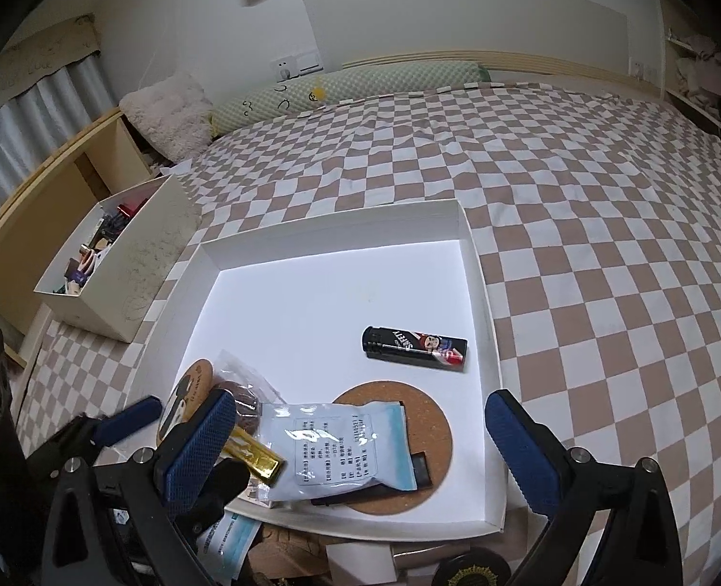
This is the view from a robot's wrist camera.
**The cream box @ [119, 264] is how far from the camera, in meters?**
0.305 m, roughly.

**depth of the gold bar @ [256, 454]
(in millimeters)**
About 155 mm.

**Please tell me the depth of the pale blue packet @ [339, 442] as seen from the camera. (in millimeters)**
I'd say 165 mm.

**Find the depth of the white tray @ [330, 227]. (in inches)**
Approximately 12.0 in.

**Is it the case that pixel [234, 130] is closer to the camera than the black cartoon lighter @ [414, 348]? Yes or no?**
No

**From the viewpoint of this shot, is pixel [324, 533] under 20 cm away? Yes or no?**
Yes

